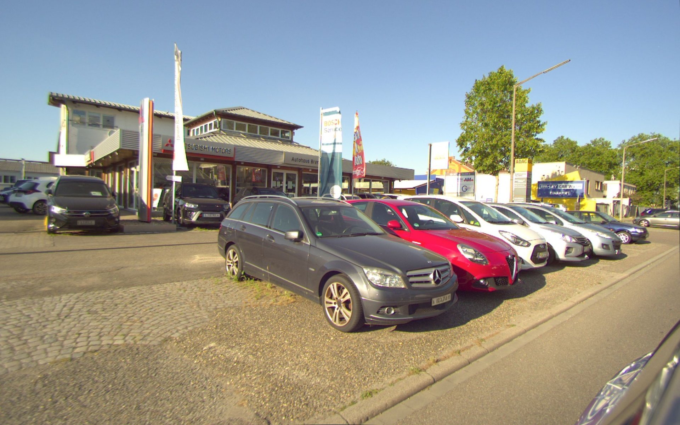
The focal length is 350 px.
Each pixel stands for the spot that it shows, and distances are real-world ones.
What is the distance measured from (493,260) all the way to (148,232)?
400 inches

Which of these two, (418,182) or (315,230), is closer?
(315,230)

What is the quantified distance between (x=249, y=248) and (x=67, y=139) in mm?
29695

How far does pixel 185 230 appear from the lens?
12054 mm

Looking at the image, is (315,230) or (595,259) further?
(595,259)

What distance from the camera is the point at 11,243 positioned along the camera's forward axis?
26.4 feet

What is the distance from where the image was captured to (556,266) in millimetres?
8411

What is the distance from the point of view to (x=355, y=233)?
190 inches

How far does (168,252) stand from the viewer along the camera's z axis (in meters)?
7.94

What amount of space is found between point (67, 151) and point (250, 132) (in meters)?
15.1

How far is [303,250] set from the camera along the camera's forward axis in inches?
179

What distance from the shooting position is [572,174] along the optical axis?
48522 mm

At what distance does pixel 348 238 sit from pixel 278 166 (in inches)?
639

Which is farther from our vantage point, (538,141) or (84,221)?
(538,141)

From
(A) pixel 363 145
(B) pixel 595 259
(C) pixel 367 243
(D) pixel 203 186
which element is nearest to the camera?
(C) pixel 367 243

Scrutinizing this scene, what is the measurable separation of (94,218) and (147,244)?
2.38 m

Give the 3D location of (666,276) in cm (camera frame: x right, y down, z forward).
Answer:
(767, 151, 814)

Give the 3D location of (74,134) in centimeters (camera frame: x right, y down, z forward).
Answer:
(-2047, -562, 2762)

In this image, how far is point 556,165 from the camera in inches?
2063

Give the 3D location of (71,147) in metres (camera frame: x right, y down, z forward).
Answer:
(-20.70, -4.57, 27.51)

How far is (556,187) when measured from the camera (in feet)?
163

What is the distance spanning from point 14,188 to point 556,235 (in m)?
20.9

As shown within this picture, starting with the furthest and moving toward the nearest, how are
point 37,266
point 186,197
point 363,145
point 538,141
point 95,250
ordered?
point 538,141 → point 363,145 → point 186,197 → point 95,250 → point 37,266
